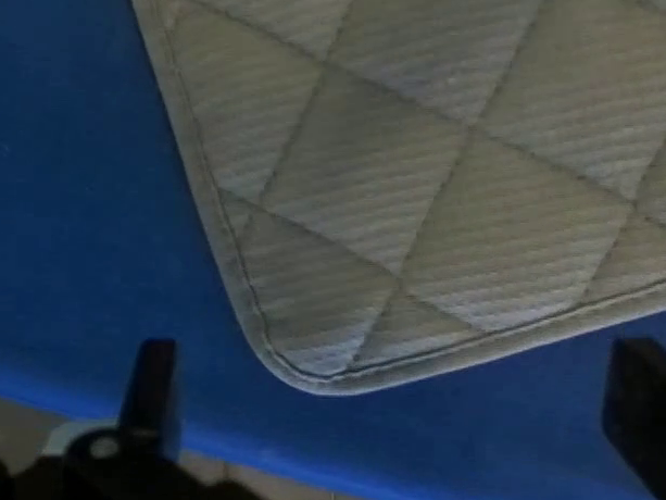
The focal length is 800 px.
Input: Where along the depth axis is the spot at pixel (440, 164), counting from the camera in inches? Number only.
Output: 10.6
Input: Where along the depth axis is the spot at pixel (27, 124), counting from the camera in inches? Number only.
Output: 11.5
Input: Where along the depth axis is the spot at pixel (300, 203), counting from the camera in inches? Number only.
Output: 10.9
Input: Where along the depth axis is the spot at pixel (476, 419), counting from the camera in inches? Number only.
Output: 11.1
